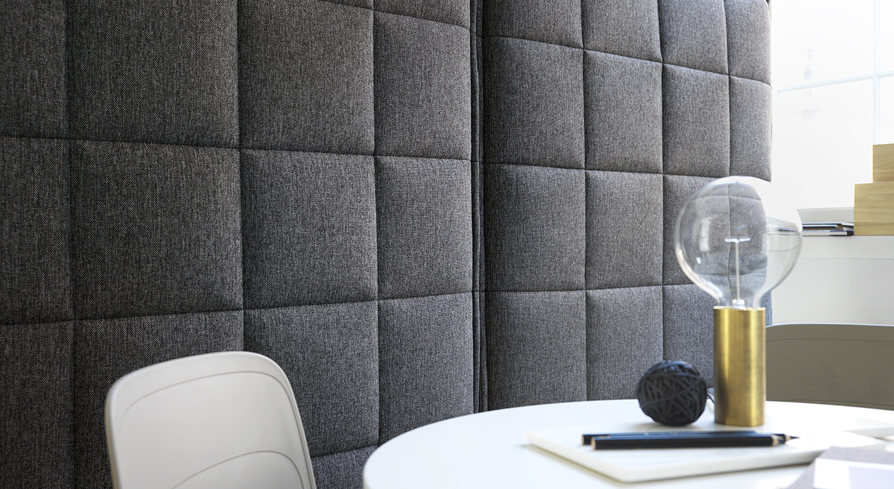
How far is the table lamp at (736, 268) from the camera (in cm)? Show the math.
Endpoints: (766, 181), (716, 422)
Real span ≈ 34.2 cm
Span in pixels = sqrt((766 - 716)^2 + (422 - 181)^2) = 246 px
Focal length ≈ 650 px
Distance = focal length * real span / span in pixels = 650 * 34.2 / 246 = 90.4 cm
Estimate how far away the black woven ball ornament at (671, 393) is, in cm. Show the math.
Endpoints: (636, 393), (707, 393)
Real span ≈ 9.2 cm
Span in pixels = 707 - 636 = 71 px
Distance = focal length * real span / span in pixels = 650 * 9.2 / 71 = 84.2 cm
